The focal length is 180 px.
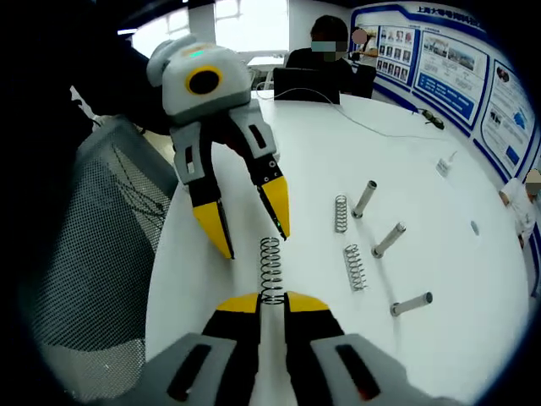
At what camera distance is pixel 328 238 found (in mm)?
203

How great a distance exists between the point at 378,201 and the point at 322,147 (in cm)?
15.3

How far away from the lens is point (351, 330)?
136mm

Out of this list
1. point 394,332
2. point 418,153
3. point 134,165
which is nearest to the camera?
point 394,332

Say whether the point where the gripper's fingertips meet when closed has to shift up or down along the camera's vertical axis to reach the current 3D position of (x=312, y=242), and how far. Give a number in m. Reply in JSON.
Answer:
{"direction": "up", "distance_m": 0.024}

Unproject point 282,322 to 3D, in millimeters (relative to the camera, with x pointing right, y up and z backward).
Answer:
(9, -108, -146)

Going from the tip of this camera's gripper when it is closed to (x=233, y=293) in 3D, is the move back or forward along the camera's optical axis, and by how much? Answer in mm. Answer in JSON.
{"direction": "forward", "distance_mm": 38}

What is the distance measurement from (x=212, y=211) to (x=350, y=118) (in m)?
0.474

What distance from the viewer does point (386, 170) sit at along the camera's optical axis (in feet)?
0.940

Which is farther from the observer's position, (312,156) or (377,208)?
(312,156)

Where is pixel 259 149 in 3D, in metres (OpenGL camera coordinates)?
(-0.012, 0.050, -0.141)

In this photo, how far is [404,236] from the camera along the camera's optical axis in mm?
199

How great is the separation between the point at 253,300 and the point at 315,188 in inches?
7.79

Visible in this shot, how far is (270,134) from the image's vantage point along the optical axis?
0.145 metres

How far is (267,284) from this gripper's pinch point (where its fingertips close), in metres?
0.050

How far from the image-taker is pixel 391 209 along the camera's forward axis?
22.9 cm

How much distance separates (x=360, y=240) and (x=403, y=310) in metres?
0.103

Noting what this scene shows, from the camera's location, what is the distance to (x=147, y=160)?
22.2 cm

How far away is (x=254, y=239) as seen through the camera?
0.665 feet

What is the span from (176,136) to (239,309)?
14.8 cm

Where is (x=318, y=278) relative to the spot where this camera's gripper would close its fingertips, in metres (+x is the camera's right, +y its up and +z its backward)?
(0.043, -0.011, -0.048)

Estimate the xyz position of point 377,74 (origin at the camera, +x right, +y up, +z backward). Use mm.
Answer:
(2013, 2607, -2267)

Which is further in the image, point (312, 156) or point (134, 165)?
point (312, 156)

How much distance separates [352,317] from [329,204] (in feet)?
0.486

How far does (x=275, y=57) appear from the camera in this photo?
2297 mm

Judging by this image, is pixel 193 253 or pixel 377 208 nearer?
pixel 193 253

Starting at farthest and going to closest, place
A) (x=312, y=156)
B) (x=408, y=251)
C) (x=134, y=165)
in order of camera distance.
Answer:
1. (x=312, y=156)
2. (x=134, y=165)
3. (x=408, y=251)
